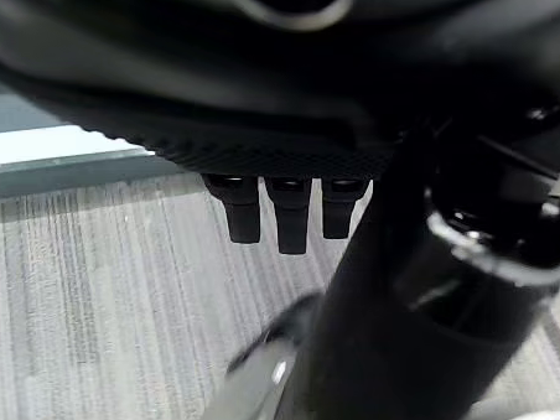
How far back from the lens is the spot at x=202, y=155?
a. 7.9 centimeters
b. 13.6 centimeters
a. 7.9 centimeters
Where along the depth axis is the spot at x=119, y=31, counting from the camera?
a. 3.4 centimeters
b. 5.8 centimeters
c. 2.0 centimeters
b. 5.8 centimeters
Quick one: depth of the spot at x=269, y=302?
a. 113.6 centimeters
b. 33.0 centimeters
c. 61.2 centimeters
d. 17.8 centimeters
c. 61.2 centimeters
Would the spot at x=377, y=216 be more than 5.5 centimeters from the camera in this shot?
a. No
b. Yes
b. Yes
